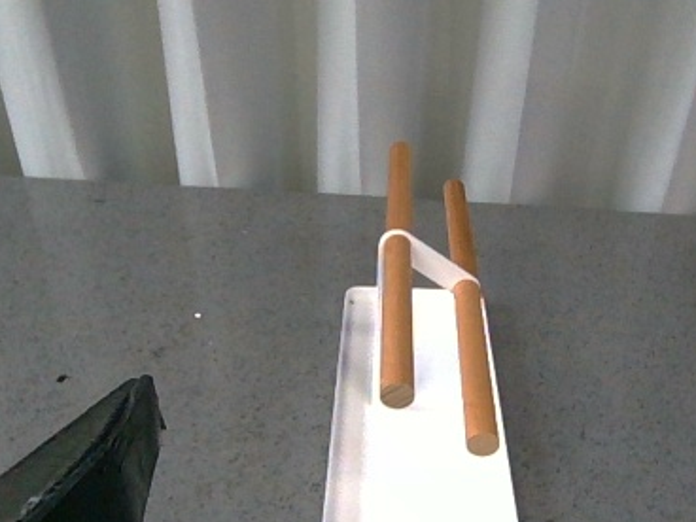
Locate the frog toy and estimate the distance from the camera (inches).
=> I can't see the frog toy here.
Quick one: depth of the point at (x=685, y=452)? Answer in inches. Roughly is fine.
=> 18 inches
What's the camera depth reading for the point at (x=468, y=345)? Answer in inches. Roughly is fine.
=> 15 inches
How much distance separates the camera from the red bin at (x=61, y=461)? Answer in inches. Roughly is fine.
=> This image doesn't seem to have a red bin in it.
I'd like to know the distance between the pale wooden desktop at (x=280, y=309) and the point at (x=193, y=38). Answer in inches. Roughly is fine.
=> I can't spot any pale wooden desktop.
